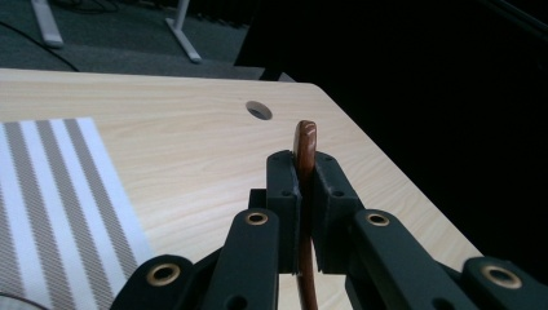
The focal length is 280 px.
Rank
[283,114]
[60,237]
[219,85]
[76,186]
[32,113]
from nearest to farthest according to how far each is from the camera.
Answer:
[60,237] < [76,186] < [32,113] < [219,85] < [283,114]

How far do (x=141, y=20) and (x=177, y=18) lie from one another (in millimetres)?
238

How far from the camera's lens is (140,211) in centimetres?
26.1

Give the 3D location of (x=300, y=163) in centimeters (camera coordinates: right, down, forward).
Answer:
(0.9, 0.3, 9.5)

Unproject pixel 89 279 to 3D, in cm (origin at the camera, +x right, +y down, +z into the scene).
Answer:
(-13.7, 9.3, 20.7)

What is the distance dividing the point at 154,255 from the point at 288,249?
0.201 meters

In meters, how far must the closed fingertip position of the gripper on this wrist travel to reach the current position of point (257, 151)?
0.289

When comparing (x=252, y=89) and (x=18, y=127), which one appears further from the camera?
(x=252, y=89)

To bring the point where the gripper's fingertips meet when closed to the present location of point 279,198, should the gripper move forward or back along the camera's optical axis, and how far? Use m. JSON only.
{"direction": "back", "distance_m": 0.036}

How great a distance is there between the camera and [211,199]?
0.307 meters

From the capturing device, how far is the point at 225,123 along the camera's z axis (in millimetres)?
411

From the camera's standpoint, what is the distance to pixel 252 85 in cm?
52.8

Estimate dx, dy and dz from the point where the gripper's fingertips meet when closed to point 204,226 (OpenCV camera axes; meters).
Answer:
(-0.079, 0.064, 0.168)

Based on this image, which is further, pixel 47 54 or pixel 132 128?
pixel 47 54

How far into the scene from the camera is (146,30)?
1.784 metres

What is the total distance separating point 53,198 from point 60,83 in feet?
0.523

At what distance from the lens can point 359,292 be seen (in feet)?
0.224

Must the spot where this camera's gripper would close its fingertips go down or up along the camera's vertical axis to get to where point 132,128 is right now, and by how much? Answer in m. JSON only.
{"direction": "up", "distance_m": 0.039}

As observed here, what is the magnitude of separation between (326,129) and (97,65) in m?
1.317

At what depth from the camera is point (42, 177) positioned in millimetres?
240

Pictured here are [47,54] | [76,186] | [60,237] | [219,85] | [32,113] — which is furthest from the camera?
[47,54]

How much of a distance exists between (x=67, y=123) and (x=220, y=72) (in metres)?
1.628

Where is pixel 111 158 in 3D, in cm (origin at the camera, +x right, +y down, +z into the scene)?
(-16.6, 0.3, 28.5)

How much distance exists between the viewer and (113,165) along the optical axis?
0.280 m

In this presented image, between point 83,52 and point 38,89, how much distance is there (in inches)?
52.83

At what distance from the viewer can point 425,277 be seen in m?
0.051

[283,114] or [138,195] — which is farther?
[283,114]
